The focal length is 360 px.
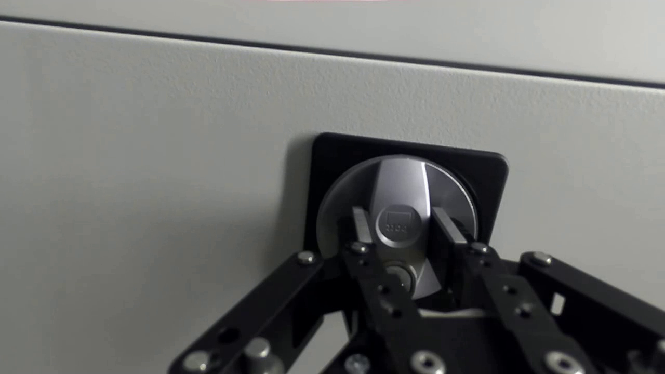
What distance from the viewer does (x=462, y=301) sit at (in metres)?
0.120

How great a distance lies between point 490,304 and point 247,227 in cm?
13.7

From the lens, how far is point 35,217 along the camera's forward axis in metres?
0.209

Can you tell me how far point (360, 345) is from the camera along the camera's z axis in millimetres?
83

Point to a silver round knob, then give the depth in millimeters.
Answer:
(400, 182), 164 millimeters

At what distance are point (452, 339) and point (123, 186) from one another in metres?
0.188

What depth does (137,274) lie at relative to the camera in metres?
0.211

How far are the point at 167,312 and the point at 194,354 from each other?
0.157 meters

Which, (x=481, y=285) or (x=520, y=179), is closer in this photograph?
(x=481, y=285)

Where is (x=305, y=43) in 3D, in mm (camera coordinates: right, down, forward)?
(-11, -74, 184)

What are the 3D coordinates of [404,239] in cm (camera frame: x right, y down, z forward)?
(3.6, 2.4, 16.3)

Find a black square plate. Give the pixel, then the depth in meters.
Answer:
[343,147], 0.176 meters

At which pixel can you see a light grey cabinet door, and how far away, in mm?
[182, 129], 190 mm

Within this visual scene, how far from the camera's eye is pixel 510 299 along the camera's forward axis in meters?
0.092

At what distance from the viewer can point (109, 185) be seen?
0.200 meters

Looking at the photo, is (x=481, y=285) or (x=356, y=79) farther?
(x=356, y=79)

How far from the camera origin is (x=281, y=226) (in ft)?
0.641

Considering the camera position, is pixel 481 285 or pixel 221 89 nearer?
pixel 481 285

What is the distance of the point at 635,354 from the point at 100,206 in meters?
0.239

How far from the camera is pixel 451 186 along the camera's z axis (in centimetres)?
16.6
